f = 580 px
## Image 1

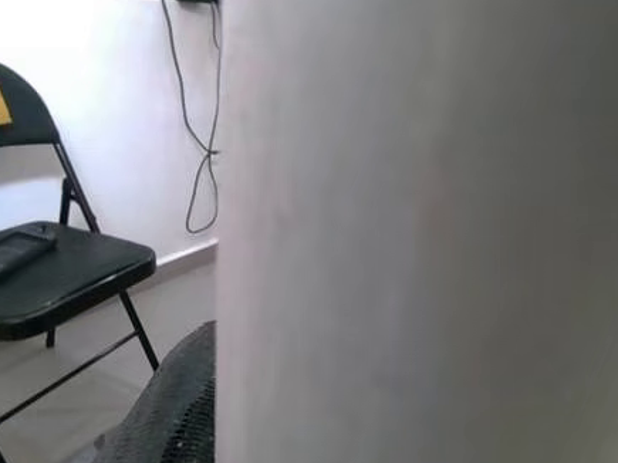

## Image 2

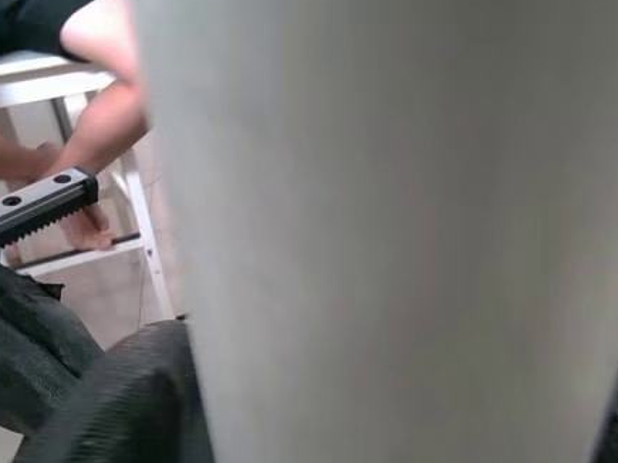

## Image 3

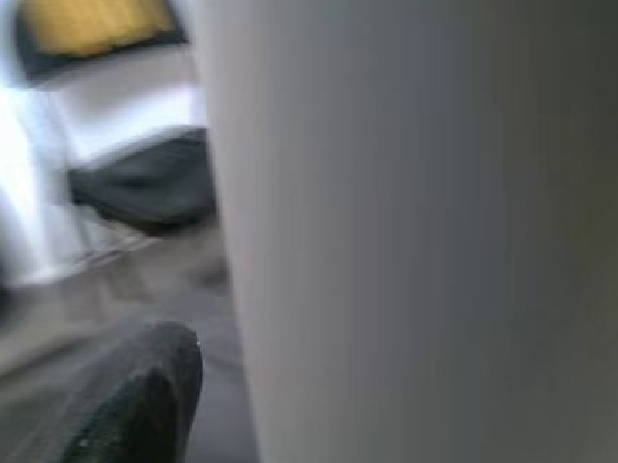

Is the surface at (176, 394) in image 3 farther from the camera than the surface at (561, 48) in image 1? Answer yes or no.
yes
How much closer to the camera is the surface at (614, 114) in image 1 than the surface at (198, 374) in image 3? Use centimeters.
5 cm
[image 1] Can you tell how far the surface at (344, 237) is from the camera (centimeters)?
5 cm
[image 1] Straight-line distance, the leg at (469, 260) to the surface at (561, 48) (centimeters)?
2 cm
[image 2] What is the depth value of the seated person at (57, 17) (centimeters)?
91 cm
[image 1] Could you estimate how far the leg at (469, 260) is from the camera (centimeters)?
5 cm
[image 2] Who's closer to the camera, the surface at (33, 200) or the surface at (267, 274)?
the surface at (267, 274)
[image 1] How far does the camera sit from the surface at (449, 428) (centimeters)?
6 cm
